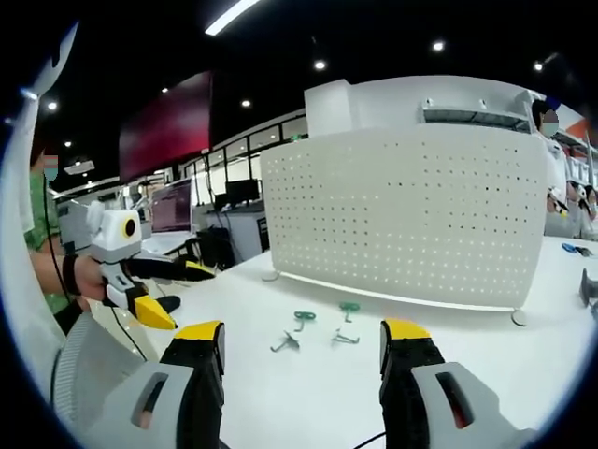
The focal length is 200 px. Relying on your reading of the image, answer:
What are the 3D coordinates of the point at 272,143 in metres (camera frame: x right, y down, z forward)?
(-0.663, -1.943, 4.041)

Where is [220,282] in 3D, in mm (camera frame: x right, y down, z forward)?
(-260, 160, 573)

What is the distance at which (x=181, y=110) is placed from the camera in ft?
1.777

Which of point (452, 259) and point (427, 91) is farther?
point (427, 91)

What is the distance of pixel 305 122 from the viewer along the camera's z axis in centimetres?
347.2

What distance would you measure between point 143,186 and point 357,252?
6.024 m

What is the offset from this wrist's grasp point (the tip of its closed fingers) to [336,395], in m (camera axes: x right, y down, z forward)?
(0.036, 0.168, 0.070)

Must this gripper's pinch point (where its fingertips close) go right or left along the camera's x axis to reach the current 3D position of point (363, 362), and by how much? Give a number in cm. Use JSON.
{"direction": "right", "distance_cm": 8.4}

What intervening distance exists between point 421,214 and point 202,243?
9.378 ft

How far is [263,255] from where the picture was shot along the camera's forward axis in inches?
30.68

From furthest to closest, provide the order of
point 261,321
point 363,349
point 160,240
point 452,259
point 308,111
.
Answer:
point 308,111 > point 160,240 > point 261,321 > point 452,259 > point 363,349

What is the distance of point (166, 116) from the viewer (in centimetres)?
54.9

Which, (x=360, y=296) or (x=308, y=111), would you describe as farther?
(x=308, y=111)

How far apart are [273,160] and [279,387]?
1.670 feet

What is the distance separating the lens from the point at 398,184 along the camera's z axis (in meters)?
0.341

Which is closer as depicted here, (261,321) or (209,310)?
(261,321)

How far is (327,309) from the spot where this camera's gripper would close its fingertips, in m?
0.306

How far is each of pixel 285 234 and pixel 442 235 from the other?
1.297 feet

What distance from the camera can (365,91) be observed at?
7.552ft

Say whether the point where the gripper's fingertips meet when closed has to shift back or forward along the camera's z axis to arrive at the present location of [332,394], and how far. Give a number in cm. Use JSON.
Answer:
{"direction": "forward", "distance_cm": 7.3}

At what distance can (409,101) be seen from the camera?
6.570 ft

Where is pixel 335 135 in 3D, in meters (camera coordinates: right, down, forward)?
(0.072, -0.207, 0.386)

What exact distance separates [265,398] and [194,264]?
223mm

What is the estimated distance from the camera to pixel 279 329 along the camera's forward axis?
0.354 m

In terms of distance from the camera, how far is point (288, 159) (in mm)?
477

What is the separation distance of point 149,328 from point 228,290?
0.257m

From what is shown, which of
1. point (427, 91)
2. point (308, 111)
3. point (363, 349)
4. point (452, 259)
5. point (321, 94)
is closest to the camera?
point (363, 349)
